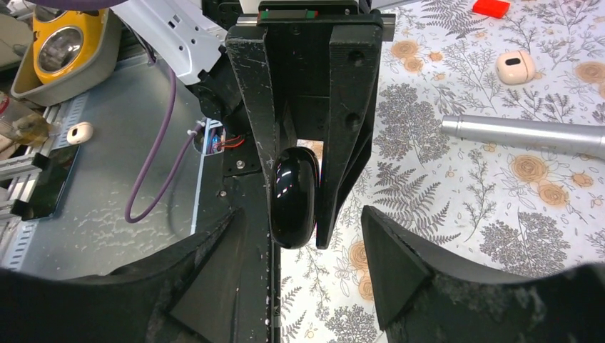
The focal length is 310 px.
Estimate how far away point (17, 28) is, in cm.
231.9
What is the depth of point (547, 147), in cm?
38.1
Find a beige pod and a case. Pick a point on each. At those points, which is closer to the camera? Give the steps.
Beige pod: at (514, 66), depth ≈ 43.8 cm
Case: at (293, 200), depth ≈ 15.2 cm
Depths: 15.2 < 43.8
Answer: case
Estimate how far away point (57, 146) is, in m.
0.666
